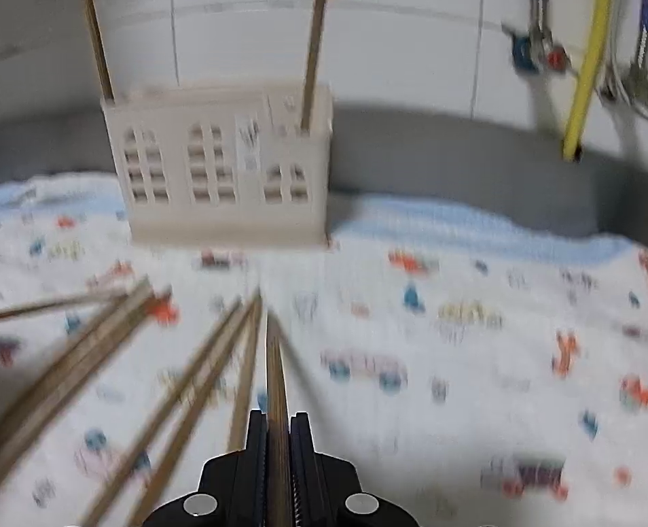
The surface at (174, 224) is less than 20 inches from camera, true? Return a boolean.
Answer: true
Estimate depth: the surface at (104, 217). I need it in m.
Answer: 0.426 metres
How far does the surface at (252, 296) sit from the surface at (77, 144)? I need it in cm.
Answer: 34.1 centimetres
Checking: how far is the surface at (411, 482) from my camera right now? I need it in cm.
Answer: 19.4 centimetres
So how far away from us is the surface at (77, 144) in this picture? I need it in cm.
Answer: 45.2 centimetres
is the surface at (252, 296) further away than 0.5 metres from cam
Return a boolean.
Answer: false
